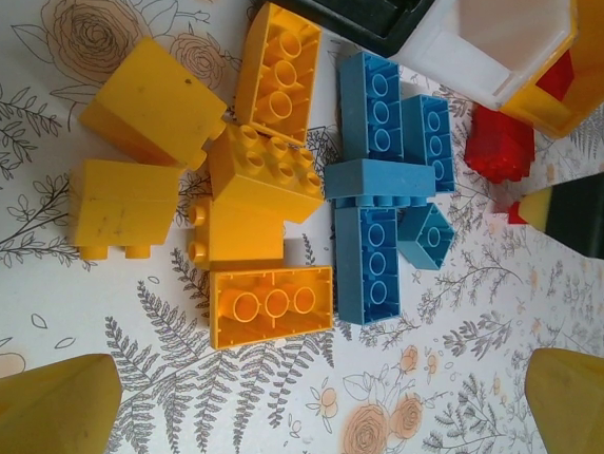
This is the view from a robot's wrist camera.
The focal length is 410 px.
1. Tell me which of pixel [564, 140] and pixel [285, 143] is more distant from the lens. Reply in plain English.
For pixel [564, 140] versus pixel [285, 143], the deeper object is pixel [564, 140].
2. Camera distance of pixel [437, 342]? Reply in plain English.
Looking through the camera, pixel [437, 342] is about 29.8 cm away.
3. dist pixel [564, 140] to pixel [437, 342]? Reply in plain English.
Straight-line distance, pixel [564, 140] to pixel [437, 342]: 31.7 cm.
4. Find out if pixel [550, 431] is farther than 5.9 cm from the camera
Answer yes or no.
Yes
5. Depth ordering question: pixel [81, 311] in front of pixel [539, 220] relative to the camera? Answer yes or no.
Yes
